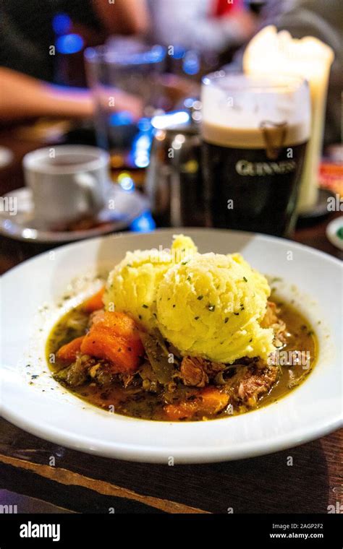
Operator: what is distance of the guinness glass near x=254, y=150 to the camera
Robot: 713 mm.
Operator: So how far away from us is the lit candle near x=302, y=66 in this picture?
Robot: 797 mm.
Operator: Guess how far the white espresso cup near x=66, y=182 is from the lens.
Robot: 792 mm.
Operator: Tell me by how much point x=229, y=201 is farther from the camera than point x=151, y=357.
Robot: 162 mm.
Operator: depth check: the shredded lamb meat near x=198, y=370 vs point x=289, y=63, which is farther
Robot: Point x=289, y=63.
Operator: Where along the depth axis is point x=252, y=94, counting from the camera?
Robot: 712 mm.
